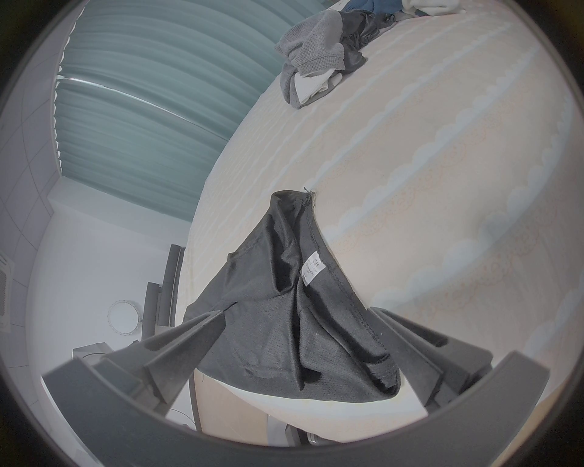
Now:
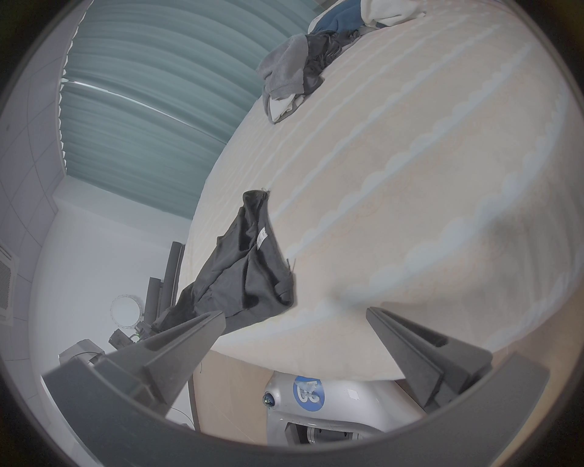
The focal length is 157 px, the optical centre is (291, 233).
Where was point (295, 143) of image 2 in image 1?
[349, 126]
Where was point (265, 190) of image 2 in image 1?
[307, 191]
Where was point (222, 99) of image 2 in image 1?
[224, 94]
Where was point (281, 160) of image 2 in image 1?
[327, 148]
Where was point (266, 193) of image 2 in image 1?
[310, 196]
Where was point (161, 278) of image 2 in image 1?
[160, 283]
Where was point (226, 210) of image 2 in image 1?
[236, 216]
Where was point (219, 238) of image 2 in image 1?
[231, 255]
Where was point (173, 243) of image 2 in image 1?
[172, 246]
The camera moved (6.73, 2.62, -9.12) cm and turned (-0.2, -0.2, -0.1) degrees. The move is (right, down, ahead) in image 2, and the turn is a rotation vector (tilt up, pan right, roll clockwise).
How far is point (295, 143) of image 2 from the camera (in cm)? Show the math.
Match in image 1: (349, 126)
Lens distortion: too large to triangulate
Depth ≈ 25.9 cm
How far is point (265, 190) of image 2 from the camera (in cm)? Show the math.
Match in image 1: (307, 191)
Lens distortion: small
With the camera's turn undone = (307, 191) rotated by (0.2, 0.2, 0.1) degrees = (308, 190)
Parallax in x = 308 - 265 = 43 px
Pixels from centre = 308 - 291 = 17 px
Depth = (focal length × move right - pixels from centre × move ahead) / parallax = (157 × 6.73 - 17 × (-9.12)) / 43 = (1056.61 - (-155.04)) / 43 = 1211.65 / 43 = 28.2 cm
